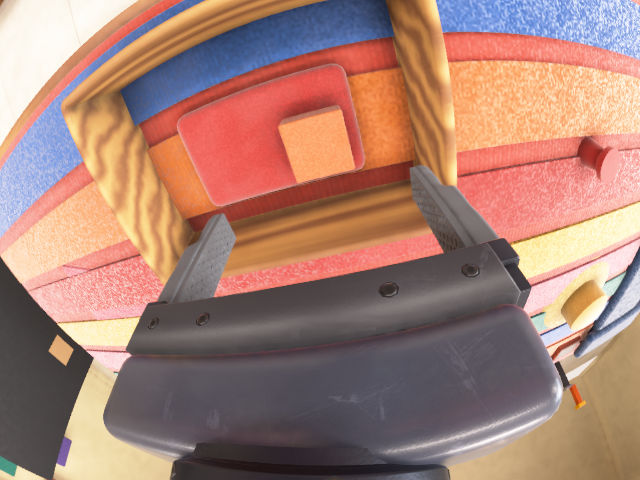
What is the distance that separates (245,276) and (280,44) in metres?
0.366

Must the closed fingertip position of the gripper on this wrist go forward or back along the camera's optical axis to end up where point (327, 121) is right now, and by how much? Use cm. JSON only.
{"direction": "forward", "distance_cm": 10.5}

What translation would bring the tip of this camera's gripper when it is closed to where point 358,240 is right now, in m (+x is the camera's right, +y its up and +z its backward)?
(0.044, -0.021, -0.136)

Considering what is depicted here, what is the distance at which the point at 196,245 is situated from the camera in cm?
13.1

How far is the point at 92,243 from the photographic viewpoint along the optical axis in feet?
1.358

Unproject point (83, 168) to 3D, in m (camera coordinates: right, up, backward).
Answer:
(-0.404, 0.122, -0.329)

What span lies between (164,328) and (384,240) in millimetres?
246

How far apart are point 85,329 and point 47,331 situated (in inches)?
91.96

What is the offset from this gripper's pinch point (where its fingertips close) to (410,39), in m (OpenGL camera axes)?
(0.091, 0.177, -0.052)

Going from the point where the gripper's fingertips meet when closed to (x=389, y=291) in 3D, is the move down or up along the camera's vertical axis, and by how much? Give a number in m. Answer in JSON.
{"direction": "down", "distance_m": 0.032}

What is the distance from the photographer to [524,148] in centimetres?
32.7

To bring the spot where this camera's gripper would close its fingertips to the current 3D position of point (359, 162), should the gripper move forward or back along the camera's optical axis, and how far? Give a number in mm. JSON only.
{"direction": "forward", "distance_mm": 170}

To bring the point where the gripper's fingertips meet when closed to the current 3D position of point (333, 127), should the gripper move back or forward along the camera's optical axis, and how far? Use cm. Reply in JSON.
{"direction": "forward", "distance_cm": 10.9}

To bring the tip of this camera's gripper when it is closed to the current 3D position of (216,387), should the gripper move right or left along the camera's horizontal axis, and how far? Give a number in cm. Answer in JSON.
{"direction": "left", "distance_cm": 2.0}

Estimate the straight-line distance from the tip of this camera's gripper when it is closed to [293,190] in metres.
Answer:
0.229

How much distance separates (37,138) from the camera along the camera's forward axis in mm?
272

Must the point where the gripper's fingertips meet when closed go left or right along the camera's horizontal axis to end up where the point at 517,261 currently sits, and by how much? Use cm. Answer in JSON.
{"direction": "right", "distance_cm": 6.4}

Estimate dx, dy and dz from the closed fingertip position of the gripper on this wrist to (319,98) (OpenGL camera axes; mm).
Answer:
(2, 137, -121)

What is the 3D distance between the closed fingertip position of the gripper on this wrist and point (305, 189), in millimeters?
227

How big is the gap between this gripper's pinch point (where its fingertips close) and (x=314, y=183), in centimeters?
22.3
